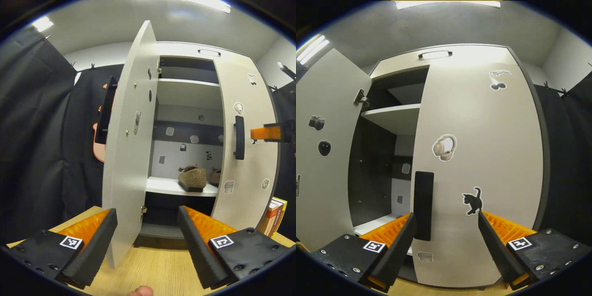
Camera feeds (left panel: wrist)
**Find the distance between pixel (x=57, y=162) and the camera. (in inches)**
Maybe 30.6in.

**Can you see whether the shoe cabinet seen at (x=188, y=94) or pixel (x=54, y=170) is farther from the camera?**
Pixel (x=54, y=170) lies farther out.

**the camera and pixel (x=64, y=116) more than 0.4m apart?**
Yes

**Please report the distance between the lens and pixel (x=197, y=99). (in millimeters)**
561mm.

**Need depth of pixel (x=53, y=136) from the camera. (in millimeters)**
The camera is 752mm from pixel (x=53, y=136).

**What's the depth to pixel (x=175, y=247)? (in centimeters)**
Estimated at 45.5cm.

